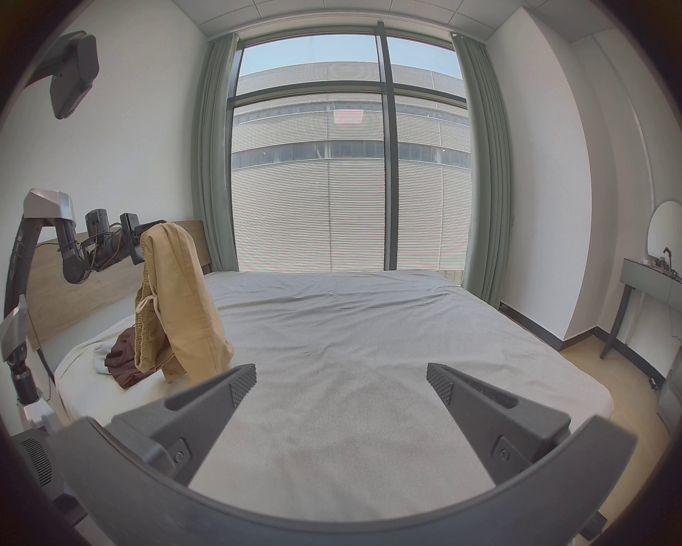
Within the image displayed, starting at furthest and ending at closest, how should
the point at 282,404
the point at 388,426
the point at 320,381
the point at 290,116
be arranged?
the point at 290,116, the point at 320,381, the point at 282,404, the point at 388,426

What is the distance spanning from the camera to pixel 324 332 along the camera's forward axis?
64.9 cm

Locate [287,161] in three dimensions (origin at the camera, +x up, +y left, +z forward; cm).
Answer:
(95.9, 45.6, 141.0)

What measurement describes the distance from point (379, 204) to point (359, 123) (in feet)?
2.496

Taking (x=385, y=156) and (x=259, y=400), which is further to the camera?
(x=385, y=156)

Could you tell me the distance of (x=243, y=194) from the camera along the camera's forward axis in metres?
1.462

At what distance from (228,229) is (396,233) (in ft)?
4.626

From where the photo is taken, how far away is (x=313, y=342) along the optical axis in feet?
1.955

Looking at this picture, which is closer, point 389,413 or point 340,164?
point 389,413

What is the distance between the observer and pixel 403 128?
126.3cm

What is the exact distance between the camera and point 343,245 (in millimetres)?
1603

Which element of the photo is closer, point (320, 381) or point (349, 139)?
point (320, 381)

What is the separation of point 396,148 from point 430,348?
1.441 m

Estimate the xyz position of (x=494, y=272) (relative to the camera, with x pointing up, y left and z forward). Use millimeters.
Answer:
(10, -1402, 1370)

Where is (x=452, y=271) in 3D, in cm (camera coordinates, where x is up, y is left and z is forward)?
(1.4, -104.4, 154.7)

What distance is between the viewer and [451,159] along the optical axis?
4.278 ft

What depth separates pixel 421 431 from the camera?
0.892 feet

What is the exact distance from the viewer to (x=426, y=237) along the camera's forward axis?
1.484 meters

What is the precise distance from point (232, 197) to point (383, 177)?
1.357m

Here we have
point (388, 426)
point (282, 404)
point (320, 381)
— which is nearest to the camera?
point (388, 426)

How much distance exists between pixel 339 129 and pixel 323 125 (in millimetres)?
147

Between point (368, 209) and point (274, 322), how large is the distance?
1.216 m

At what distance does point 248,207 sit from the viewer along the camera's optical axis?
149.1 cm
